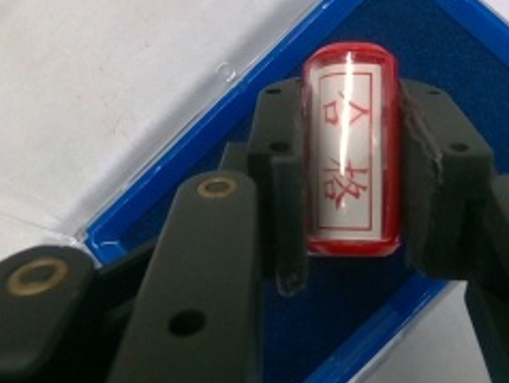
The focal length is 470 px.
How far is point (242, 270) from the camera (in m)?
0.062
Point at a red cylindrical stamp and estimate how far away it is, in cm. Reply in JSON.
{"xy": [349, 90], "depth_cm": 10.2}
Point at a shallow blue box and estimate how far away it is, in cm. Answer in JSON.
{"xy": [400, 5], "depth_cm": 13.6}
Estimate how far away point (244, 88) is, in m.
0.136
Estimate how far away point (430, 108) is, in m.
0.100
